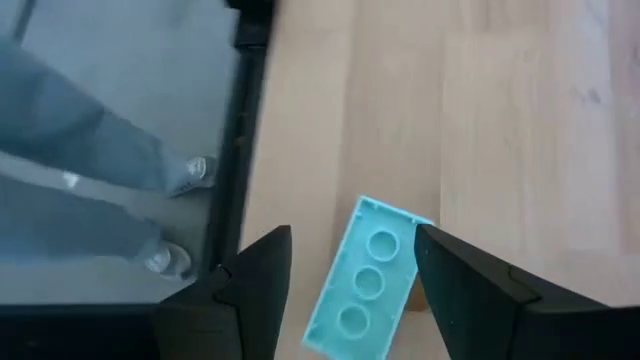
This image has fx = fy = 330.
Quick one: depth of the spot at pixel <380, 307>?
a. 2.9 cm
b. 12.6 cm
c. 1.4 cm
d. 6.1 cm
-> b
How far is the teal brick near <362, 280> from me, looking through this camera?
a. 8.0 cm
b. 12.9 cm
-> b
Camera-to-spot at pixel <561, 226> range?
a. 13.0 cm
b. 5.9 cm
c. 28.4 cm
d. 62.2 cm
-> a
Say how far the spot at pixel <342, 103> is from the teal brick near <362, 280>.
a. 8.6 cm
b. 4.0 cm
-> a
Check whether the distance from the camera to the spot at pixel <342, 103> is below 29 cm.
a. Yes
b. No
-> a
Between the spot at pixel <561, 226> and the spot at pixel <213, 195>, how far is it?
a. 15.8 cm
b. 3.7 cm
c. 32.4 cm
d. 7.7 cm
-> a
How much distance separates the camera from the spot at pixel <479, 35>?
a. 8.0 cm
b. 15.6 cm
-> b
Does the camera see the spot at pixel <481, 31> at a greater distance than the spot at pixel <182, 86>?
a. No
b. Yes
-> a
